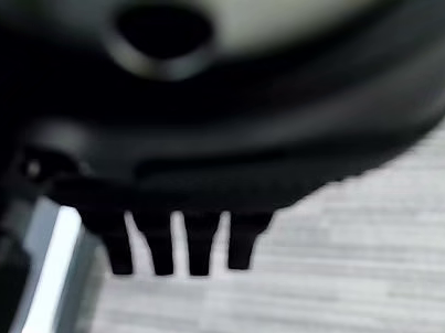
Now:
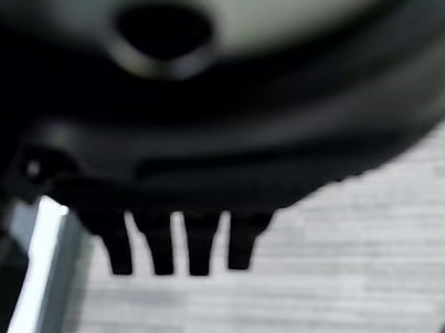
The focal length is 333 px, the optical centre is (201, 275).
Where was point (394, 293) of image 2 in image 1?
[417, 301]
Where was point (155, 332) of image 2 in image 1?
[171, 325]
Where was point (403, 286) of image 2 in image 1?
[427, 293]
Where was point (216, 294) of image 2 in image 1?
[235, 291]
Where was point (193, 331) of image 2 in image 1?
[210, 326]
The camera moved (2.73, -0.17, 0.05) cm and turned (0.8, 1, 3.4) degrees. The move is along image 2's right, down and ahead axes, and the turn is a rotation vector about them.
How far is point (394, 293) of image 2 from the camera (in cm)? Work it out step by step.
Match in image 1: (417, 301)
Lens distortion: small
With the camera's turn undone = (417, 301) rotated by (-0.8, -1, -3.4) degrees = (410, 293)
Disparity in x = 410 - 394 = 16 px
Pixels from centre = 410 - 201 = 209 px
Depth = (focal length * move right - pixels from centre * move ahead) / disparity = (333 * 2.73 - 209 * 0.05) / 16 = (909.09 - 10.45) / 16 = 898.64 / 16 = 56.2 cm
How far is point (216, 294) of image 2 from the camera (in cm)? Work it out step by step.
Match in image 1: (235, 291)
Lens distortion: small
With the camera's turn undone = (235, 291) rotated by (-0.8, -1, -3.4) degrees = (230, 294)
Disparity in x = 230 - 216 = 14 px
Pixels from centre = 230 - 201 = 29 px
Depth = (focal length * move right - pixels from centre * move ahead) / disparity = (333 * 2.73 - 29 * 0.05) / 14 = (909.09 - 1.45) / 14 = 907.64 / 14 = 64.8 cm
